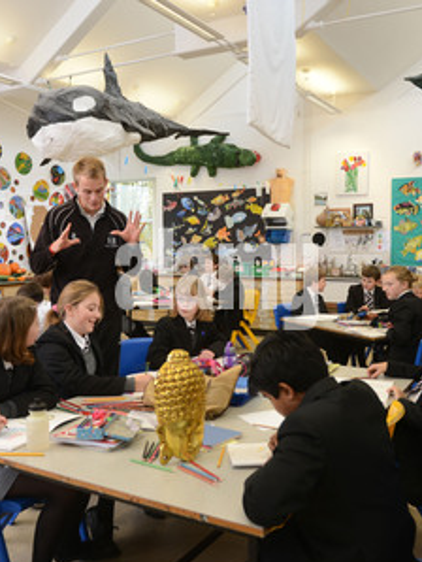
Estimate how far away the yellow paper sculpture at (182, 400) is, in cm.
174.7
